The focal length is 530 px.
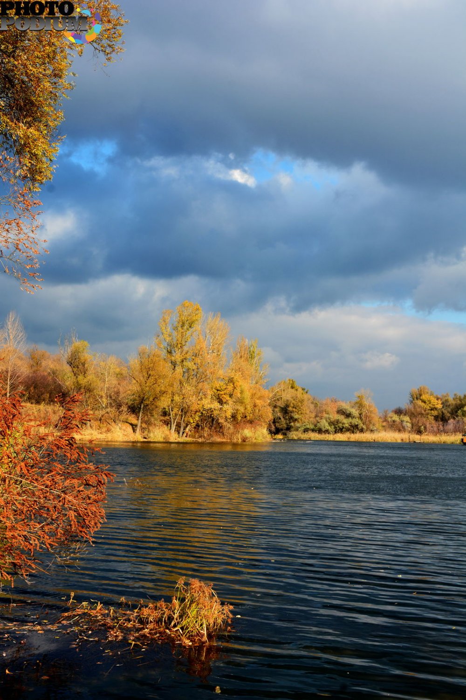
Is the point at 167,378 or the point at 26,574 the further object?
the point at 167,378

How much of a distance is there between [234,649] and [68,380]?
64.8 meters

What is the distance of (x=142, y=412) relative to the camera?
68.9 metres

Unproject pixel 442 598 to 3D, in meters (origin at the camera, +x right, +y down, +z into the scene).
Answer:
(3.99, 4.71, 10.09)

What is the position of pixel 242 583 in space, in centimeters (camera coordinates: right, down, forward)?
(19, 462, 1053)

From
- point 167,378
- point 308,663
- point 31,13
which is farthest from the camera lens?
point 167,378

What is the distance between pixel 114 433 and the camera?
63.3 metres

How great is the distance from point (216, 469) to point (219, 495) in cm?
1176

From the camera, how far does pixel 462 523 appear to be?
60.2 ft

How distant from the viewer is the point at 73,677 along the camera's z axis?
6.29 m

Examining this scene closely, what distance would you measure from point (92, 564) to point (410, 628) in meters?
6.56

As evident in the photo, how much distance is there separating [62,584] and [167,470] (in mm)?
22674

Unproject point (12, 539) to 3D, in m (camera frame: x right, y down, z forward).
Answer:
(-3.26, 2.80, 7.84)

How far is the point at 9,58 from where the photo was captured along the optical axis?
12000 millimetres

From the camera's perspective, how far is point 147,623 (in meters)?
7.71

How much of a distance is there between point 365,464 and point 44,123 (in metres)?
37.4

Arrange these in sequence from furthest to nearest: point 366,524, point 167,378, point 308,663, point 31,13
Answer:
point 167,378 → point 366,524 → point 31,13 → point 308,663

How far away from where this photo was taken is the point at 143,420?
228 feet

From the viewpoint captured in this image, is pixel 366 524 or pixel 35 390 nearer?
pixel 366 524

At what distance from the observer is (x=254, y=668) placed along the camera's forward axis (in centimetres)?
675

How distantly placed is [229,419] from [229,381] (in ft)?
19.7

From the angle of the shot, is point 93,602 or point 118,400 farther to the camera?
point 118,400

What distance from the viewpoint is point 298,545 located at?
46.6 feet
